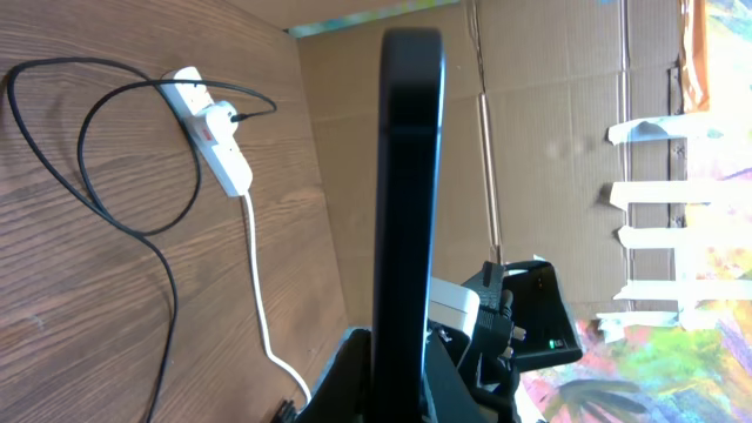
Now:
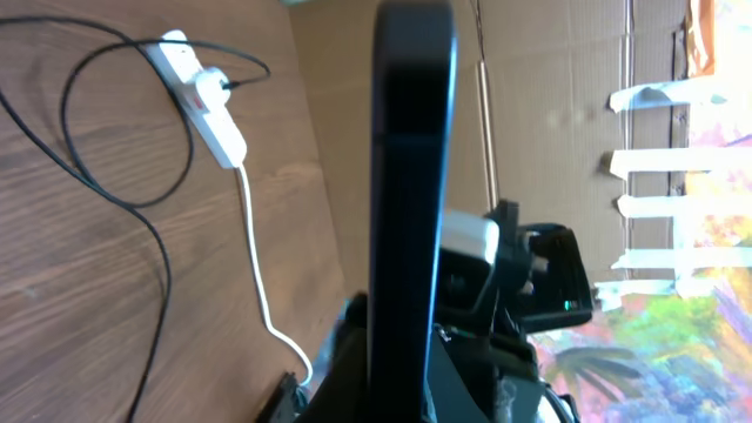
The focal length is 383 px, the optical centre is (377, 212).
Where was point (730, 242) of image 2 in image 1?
[732, 275]
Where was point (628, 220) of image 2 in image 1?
[629, 251]
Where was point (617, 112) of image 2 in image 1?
[615, 144]
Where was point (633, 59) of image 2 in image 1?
[630, 94]
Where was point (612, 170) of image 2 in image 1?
[612, 201]
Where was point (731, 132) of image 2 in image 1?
[729, 165]
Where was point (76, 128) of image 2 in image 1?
[91, 160]
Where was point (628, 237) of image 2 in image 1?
[629, 268]
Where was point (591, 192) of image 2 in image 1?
[592, 222]
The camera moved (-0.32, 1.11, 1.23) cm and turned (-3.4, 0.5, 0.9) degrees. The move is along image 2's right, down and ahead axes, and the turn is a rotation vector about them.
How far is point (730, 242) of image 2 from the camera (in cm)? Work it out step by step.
Same point in image 1: (732, 275)
Lens distortion: small
Without the rotation = (732, 275) rotated by (3.4, -0.5, -0.9) degrees = (724, 246)
Disparity in x = 724 - 730 = -6 px, too small to triangulate
Depth: about 89.2 cm
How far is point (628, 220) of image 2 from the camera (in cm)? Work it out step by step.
Same point in image 1: (629, 251)
Lens distortion: small
Without the rotation = (629, 251) rotated by (3.4, -0.5, -0.9) degrees = (624, 224)
Disparity in x = 624 - 628 = -4 px, too small to triangulate
Depth: about 91.9 cm
